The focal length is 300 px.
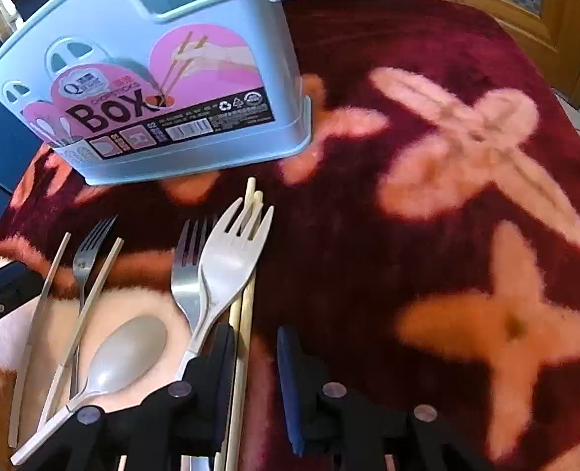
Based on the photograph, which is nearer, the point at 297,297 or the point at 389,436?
the point at 389,436

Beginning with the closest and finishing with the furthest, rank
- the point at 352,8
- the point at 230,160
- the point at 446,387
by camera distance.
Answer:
the point at 446,387 → the point at 230,160 → the point at 352,8

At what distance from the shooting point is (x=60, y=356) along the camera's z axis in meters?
0.14

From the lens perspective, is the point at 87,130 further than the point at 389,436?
Yes

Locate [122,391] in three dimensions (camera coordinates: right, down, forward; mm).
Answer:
(-84, 79, 122)

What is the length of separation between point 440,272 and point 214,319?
0.339 ft

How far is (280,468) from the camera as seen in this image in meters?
0.10

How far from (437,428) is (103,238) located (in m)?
0.20

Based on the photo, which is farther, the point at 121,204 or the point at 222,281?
the point at 121,204

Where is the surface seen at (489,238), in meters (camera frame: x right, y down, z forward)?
(0.099, 0.000, 0.126)

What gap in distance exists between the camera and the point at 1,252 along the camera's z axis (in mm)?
194

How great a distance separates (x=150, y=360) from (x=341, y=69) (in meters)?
0.23

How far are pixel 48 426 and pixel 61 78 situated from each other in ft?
0.66

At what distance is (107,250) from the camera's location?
164 millimetres

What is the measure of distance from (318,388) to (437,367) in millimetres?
58

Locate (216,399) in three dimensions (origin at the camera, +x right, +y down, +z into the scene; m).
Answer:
(-0.020, 0.046, 0.074)

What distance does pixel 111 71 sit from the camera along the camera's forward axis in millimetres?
112

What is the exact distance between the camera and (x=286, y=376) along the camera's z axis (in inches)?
3.50

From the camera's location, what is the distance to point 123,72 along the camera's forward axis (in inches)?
4.49

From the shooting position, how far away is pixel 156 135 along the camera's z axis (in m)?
0.16

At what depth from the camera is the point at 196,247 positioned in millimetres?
150

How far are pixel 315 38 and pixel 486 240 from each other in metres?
0.22

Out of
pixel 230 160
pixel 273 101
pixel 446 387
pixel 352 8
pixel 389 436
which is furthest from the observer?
pixel 352 8
